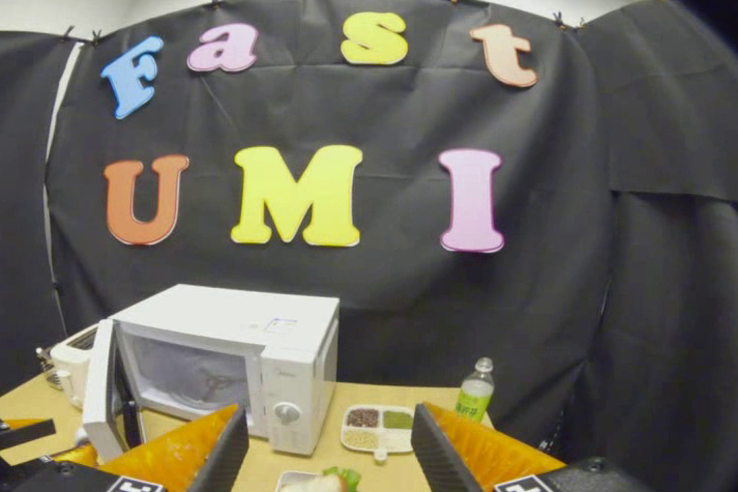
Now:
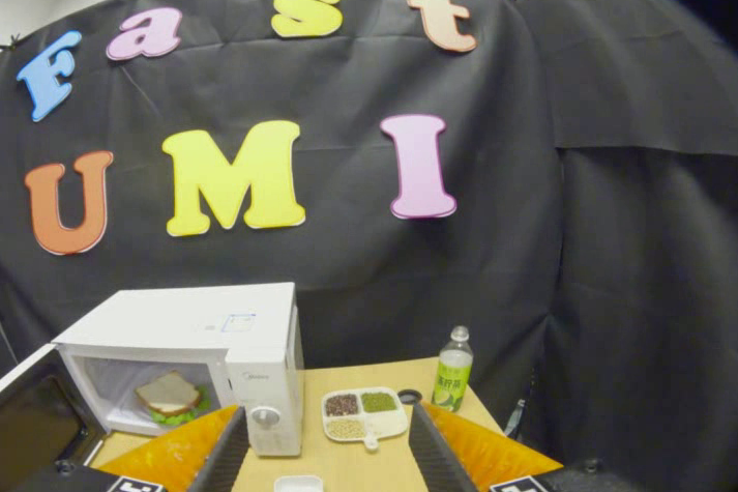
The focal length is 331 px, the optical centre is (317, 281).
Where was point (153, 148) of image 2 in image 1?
[226, 159]
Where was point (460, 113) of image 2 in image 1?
[516, 150]
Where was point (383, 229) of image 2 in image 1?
[431, 259]
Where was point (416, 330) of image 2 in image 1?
[451, 362]
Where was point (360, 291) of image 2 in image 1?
[403, 315]
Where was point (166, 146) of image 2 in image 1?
[238, 158]
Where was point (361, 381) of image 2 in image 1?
[386, 400]
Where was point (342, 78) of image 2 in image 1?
[405, 108]
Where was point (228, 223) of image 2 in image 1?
[287, 236]
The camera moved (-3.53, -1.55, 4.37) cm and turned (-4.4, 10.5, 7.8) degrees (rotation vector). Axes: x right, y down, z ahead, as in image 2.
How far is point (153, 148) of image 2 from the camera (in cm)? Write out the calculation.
Match in image 1: (226, 159)
Lens distortion: too large to triangulate
Estimated depth ≈ 72.0 cm
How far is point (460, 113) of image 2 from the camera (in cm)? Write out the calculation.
Match in image 1: (516, 150)
Lens distortion: too large to triangulate
Estimated depth ≈ 68.4 cm
